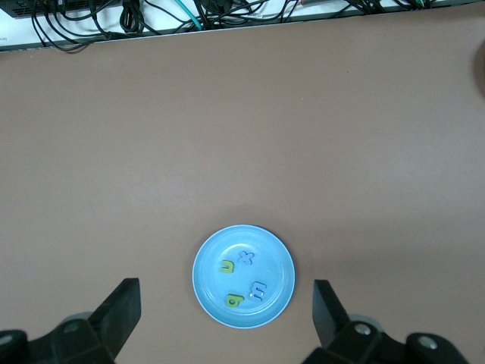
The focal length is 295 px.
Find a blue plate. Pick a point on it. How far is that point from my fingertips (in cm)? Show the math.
Where the fingertips would meet: pixel (226, 296), depth ≈ 16.4 cm
Blue plate: pixel (208, 265), depth ≈ 59.0 cm
Forward = object depth - fingertip depth = 59.0 - 16.4 = 42.6 cm
Right of the fingertips ≈ -6.2 cm
Down from the fingertips ≈ 9.9 cm
Total distance = sqrt(forward^2 + right^2 + down^2) = sqrt(42.6^2 + (-6.2)^2 + 9.9^2) = 44.2 cm
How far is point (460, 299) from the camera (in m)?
0.57
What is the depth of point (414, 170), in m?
0.59
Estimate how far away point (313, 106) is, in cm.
60.7
